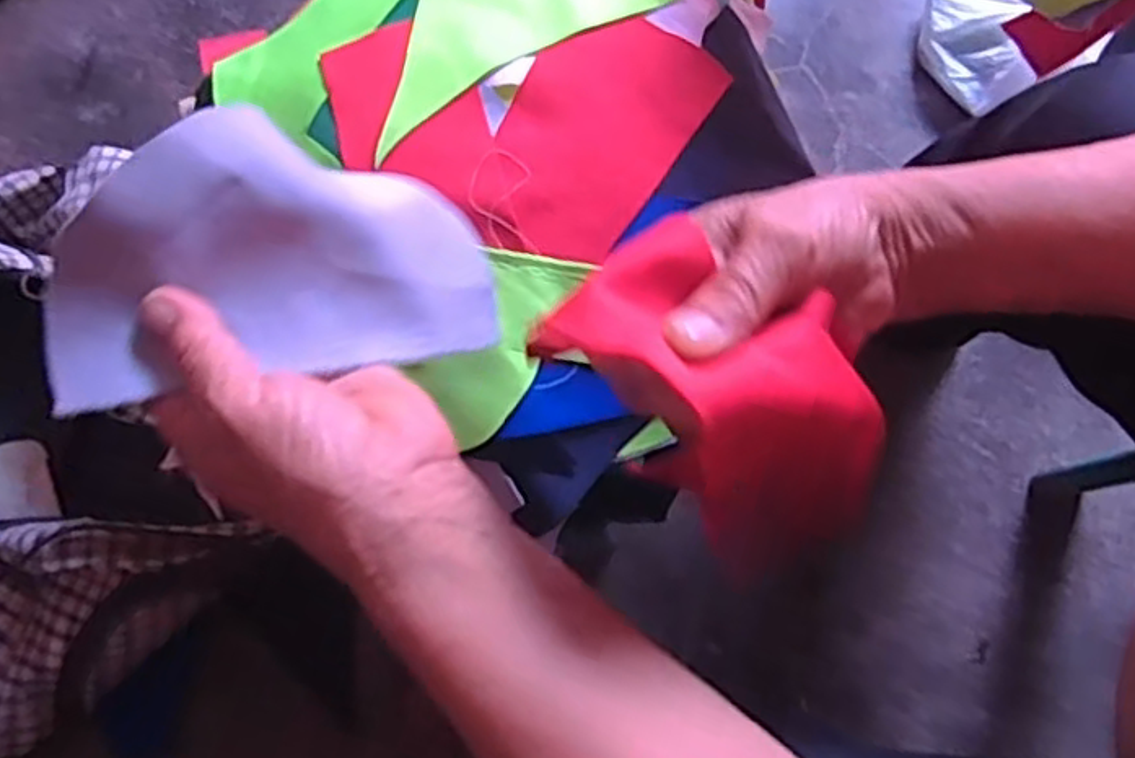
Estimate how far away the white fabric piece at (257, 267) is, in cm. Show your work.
Edge pixels: (45, 309), (481, 241)
Actual span ≈ 16.1 cm
Span in pixels = √((481 - 45)² + (309 - 241)²) = 441 px
Focal length ≈ 960 px
Depth = focal length × actual span / span in pixels = 960 × 16.1 / 441 = 35.0 cm
